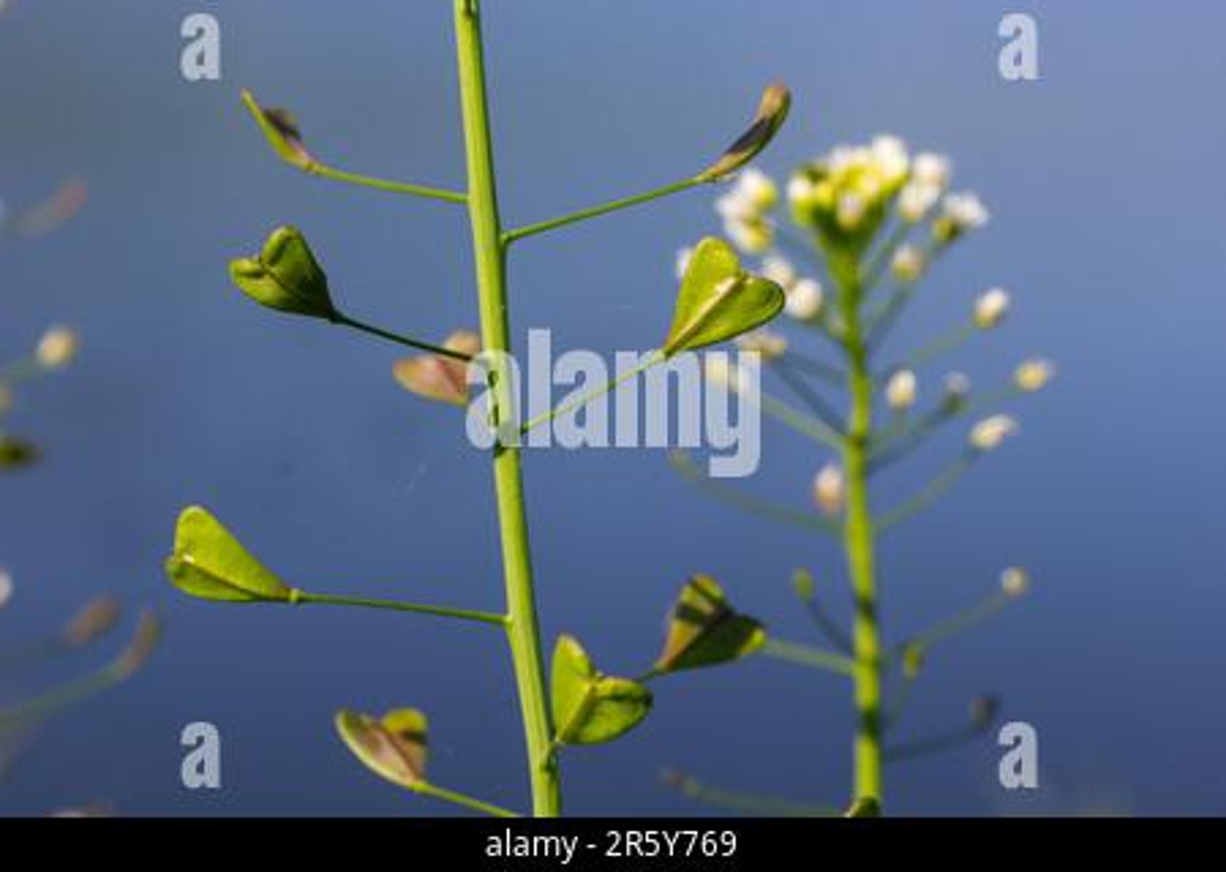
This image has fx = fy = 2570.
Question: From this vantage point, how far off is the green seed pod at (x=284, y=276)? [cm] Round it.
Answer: 14

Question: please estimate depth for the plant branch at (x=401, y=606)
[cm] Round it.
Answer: 14

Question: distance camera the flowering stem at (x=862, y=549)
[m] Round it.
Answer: 0.23

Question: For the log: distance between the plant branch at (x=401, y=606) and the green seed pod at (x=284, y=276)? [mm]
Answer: 20

